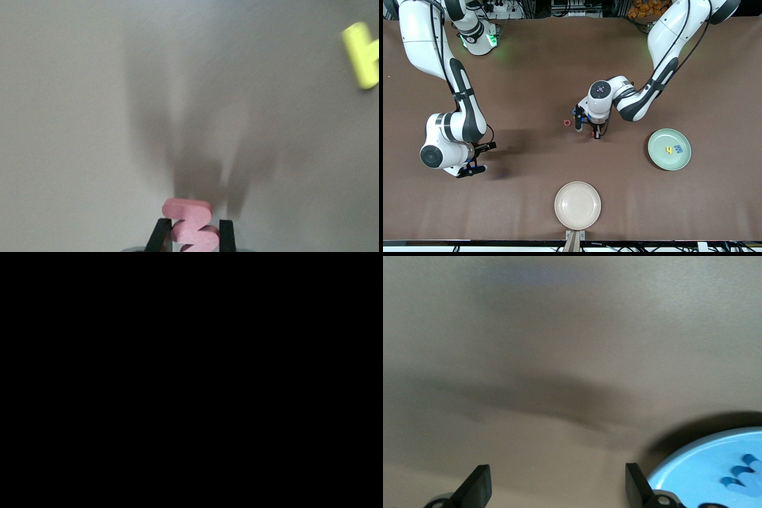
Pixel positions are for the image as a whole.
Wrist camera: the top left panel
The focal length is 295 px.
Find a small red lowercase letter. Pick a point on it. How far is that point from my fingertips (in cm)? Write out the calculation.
Where the fingertips would meet: pixel (194, 245), depth ≈ 16.4 cm
Small red lowercase letter: pixel (189, 233), depth ≈ 14.7 cm
Forward = object depth − fingertip depth = 14.7 − 16.4 = -1.7 cm
Right of the fingertips ≈ -0.1 cm
Down from the fingertips ≈ -1.2 cm
Straight-line distance = √(forward² + right² + down²) = √((-1.7)² + (-0.1)² + (-1.2)²) = 2.1 cm
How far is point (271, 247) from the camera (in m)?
0.178
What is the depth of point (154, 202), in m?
0.182
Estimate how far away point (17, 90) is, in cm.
18.0
